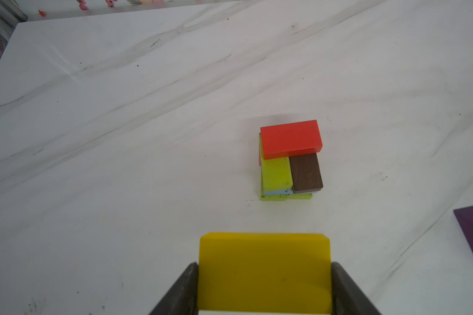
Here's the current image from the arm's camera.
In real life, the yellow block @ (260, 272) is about 59 mm long.
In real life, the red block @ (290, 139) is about 59 mm long.
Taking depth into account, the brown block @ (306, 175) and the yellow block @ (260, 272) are 128 mm apart.
